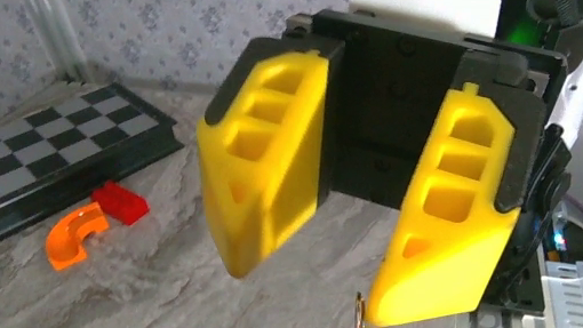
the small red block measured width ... 34mm.
